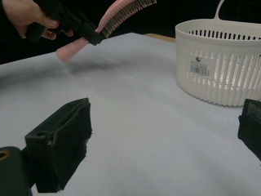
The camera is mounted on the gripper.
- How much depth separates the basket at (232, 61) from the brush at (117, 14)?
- 4.2 inches
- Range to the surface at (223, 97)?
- 9.8 inches
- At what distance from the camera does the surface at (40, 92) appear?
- 14.2 inches
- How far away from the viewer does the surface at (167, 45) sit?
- 21.1 inches
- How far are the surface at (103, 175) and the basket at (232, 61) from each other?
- 8.1 inches
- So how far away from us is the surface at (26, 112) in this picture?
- 12.1 inches
